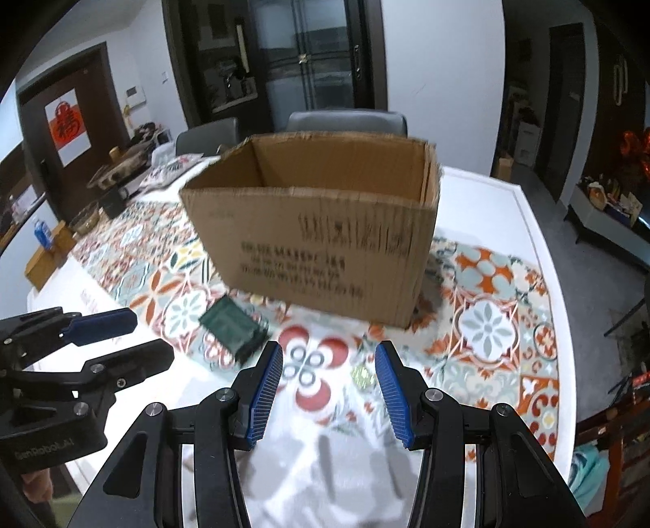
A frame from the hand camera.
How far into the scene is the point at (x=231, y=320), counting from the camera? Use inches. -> 11 in
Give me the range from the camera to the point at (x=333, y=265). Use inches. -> 8 in
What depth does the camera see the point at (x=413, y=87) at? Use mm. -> 913 mm
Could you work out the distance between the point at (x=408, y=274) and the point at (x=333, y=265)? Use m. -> 0.06 m
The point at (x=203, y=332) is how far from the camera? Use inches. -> 11 in
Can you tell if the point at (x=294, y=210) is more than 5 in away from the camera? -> Yes
